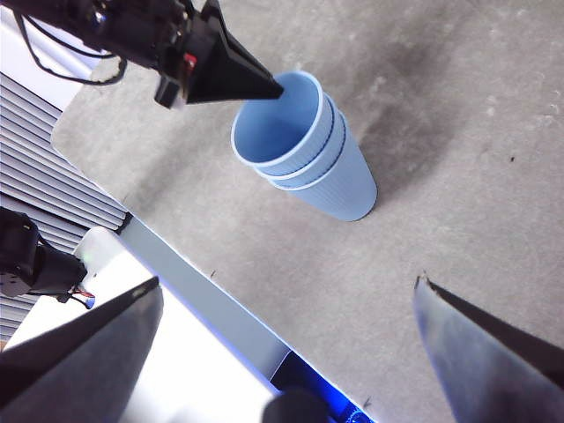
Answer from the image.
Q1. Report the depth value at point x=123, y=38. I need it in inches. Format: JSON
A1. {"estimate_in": 10.4}

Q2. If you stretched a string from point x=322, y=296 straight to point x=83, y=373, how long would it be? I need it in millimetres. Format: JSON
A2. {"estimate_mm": 316}

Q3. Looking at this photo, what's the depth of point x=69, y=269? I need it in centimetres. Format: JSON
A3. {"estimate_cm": 54.7}

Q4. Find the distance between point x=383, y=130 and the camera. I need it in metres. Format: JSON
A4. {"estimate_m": 0.427}

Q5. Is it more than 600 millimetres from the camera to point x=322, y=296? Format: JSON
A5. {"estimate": false}

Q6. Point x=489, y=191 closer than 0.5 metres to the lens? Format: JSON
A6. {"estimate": true}

